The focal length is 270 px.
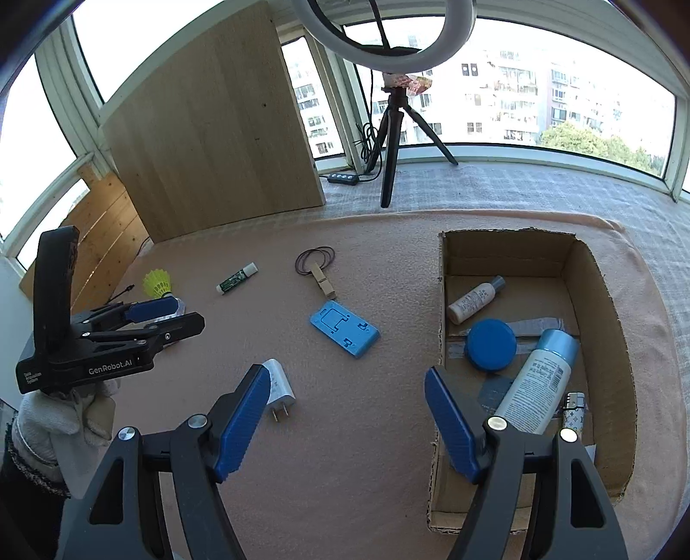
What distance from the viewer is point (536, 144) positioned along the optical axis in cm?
38.6

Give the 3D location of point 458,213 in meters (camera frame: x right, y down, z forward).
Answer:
(0.163, -0.123, 0.347)

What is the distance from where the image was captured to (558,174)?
0.361 meters

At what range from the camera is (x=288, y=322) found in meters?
0.314

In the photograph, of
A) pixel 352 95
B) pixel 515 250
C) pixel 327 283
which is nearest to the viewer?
pixel 515 250

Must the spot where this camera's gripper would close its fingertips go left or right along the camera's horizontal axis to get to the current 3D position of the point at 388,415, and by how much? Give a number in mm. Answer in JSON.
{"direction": "right", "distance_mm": 36}

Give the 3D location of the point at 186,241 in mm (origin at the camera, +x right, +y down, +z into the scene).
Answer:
(-380, -136, 543)

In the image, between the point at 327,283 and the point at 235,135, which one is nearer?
the point at 327,283

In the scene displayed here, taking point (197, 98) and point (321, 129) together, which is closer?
point (197, 98)

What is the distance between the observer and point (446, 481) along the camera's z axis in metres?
0.168

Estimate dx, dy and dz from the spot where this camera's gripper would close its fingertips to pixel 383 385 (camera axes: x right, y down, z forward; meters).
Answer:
(0.034, 0.045, 0.109)

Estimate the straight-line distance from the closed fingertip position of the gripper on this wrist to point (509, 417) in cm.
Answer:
13.6

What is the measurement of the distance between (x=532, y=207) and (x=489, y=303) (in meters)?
0.215

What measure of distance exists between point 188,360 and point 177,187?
0.404 m

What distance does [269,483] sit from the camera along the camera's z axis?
0.203m

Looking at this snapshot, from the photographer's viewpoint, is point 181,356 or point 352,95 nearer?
point 181,356

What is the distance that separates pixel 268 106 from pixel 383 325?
382mm

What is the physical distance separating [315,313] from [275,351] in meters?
0.064

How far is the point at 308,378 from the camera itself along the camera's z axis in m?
0.263

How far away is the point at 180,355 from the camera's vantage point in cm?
33.1

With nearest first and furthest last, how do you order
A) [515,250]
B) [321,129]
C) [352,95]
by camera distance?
[515,250], [352,95], [321,129]

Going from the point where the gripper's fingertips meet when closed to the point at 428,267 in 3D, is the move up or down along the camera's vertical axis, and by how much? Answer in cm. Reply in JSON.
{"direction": "up", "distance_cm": 7.4}

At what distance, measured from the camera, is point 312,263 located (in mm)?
365

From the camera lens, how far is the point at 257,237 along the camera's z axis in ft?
1.473

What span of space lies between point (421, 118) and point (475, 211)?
0.178 metres

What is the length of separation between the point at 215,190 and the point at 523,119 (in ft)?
2.136

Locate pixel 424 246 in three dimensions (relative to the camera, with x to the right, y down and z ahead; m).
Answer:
(0.100, -0.067, 0.327)
